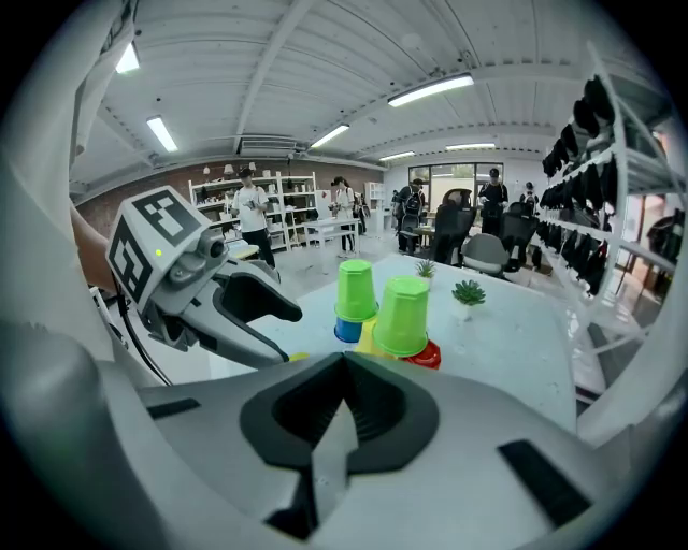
Depth to the surface at (491, 302), please. I need it in feet. 1.1 ft
The surface at (486, 234) vs the green cups at (356, 287): is the first one nearer the camera? (Y/N) N
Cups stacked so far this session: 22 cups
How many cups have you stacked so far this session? You have stacked 22 cups so far this session.
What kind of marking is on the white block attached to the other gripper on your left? It has square black-and-white marker patterns on its faces.
camera to the surface at (218, 178) distance pls
I need it in feet. 9.7 ft
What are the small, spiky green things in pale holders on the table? Small potted plants
Depth of the surface at (276, 210) from the viewer (feet)? 12.2 ft
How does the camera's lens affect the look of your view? Fisheye distortion with dark corners
